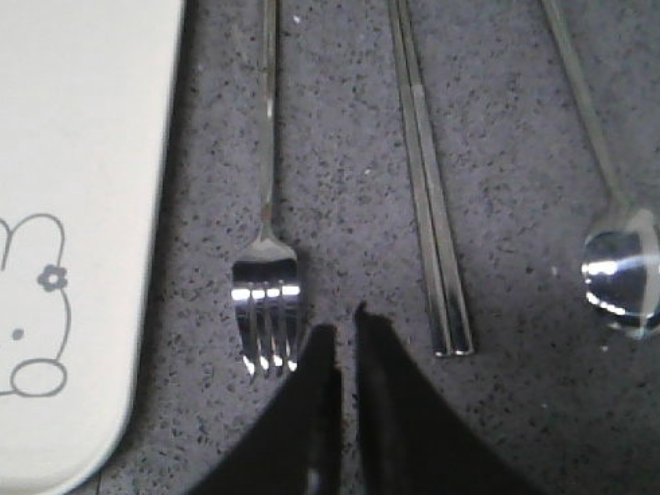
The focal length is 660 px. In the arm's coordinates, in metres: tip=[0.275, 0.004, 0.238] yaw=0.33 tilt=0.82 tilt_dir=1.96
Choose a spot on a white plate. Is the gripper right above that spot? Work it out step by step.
White plate: at (47, 10)
Where the gripper would land: (379, 444)
Error right in the picture ≈ -0.147 m
Error up in the picture ≈ 0.193 m
Picture right, in the arm's axes = (cos(yaw), sin(yaw)) = (cos(0.33), sin(0.33)) = (0.946, 0.324)
Picture up, in the arm's axes = (-sin(yaw), cos(yaw)) = (-0.324, 0.946)
Move = error right × picture right + error up × picture up = -0.147 × (0.946, 0.324) + 0.193 × (-0.324, 0.946) = (-0.202, 0.135) m
New position = tip + move = (0.275, 0.004) + (-0.202, 0.135) = (0.073, 0.139) m
Length of the move = √((-0.202)² + 0.135²) = 0.243 m
Lined up (within 0.02 m)? 0.243 ≥ 0.02, so no
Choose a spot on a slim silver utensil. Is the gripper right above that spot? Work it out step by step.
Slim silver utensil: at (446, 308)
Where the gripper would land: (379, 444)
Error right in the picture ≈ 0.027 m
Error up in the picture ≈ 0.046 m
Picture right, in the arm's axes = (cos(yaw), sin(yaw)) = (cos(0.33), sin(0.33)) = (0.946, 0.324)
Picture up, in the arm's axes = (-sin(yaw), cos(yaw)) = (-0.324, 0.946)
Move = error right × picture right + error up × picture up = 0.027 × (0.946, 0.324) + 0.046 × (-0.324, 0.946) = (0.011, 0.052) m
New position = tip + move = (0.275, 0.004) + (0.011, 0.052) = (0.286, 0.056) m
Length of the move = √(0.011² + 0.052²) = 0.053 m
Lined up (within 0.02 m)? 0.053 ≥ 0.02, so no
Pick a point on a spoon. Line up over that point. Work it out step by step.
Spoon: at (635, 279)
Where the gripper would land: (379, 444)
Error right in the picture ≈ 0.095 m
Error up in the picture ≈ 0.054 m
Picture right, in the arm's axes = (cos(yaw), sin(yaw)) = (cos(0.33), sin(0.33)) = (0.946, 0.324)
Picture up, in the arm's axes = (-sin(yaw), cos(yaw)) = (-0.324, 0.946)
Move = error right × picture right + error up × picture up = 0.095 × (0.946, 0.324) + 0.054 × (-0.324, 0.946) = (0.072, 0.082) m
New position = tip + move = (0.275, 0.004) + (0.072, 0.082) = (0.347, 0.086) m
Length of the move = √(0.072² + 0.082²) = 0.109 m
Lined up before the move (within 0.02 m)? 0.109 ≥ 0.02, so no
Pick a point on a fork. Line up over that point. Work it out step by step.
Fork: at (265, 284)
Where the gripper would land: (379, 444)
Error right in the picture ≈ -0.038 m
Error up in the picture ≈ 0.052 m
Picture right, in the arm's axes = (cos(yaw), sin(yaw)) = (cos(0.33), sin(0.33)) = (0.946, 0.324)
Picture up, in the arm's axes = (-sin(yaw), cos(yaw)) = (-0.324, 0.946)
Move = error right × picture right + error up × picture up = -0.038 × (0.946, 0.324) + 0.052 × (-0.324, 0.946) = (-0.053, 0.037) m
New position = tip + move = (0.275, 0.004) + (-0.053, 0.037) = (0.222, 0.041) m
Length of the move = √((-0.053)² + 0.037²) = 0.065 m
Lined up before the move (within 0.02 m)? 0.065 ≥ 0.02, so no
